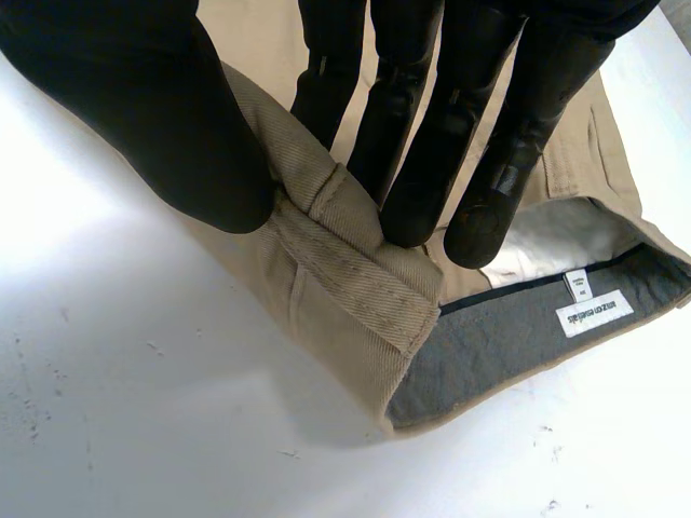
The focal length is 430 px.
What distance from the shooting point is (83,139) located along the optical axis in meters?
0.178

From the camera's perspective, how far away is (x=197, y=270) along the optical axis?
176mm

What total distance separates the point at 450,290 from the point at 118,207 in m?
0.156

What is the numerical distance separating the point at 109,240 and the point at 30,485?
0.282ft

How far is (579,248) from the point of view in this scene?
0.266 meters

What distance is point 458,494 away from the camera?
183mm

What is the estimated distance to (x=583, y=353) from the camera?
0.829ft

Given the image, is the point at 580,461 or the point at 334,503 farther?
the point at 580,461

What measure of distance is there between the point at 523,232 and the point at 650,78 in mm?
372

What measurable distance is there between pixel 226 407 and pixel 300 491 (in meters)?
0.042

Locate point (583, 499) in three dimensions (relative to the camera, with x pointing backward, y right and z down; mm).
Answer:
(-213, 122, 123)

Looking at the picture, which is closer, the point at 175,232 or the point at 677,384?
the point at 175,232

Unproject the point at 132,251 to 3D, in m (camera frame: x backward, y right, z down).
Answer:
(-0.168, -0.083, -0.001)

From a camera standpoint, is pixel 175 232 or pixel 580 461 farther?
pixel 580 461

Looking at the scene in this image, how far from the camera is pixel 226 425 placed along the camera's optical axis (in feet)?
0.521

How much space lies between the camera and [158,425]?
0.151 meters

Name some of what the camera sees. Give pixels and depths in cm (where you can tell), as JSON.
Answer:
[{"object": "tan waistband", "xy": [346, 263]}, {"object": "white label", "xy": [595, 315], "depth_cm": 25.0}]

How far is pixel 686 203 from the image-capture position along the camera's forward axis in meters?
0.393
